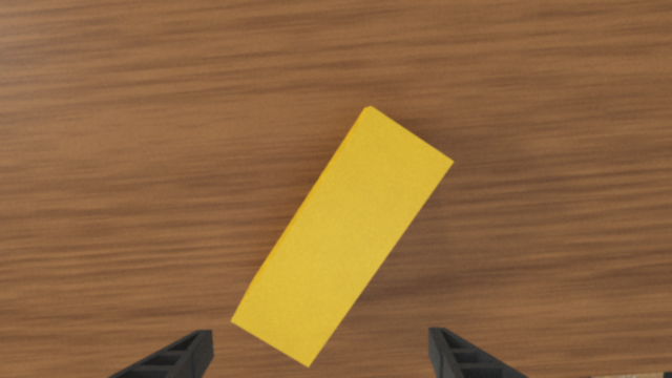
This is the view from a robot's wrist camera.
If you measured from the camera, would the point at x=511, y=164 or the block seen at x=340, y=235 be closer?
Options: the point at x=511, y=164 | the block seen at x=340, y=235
the block seen at x=340, y=235

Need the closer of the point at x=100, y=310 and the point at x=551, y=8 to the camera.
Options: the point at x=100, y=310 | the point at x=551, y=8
the point at x=551, y=8

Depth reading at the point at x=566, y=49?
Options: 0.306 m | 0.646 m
0.306 m

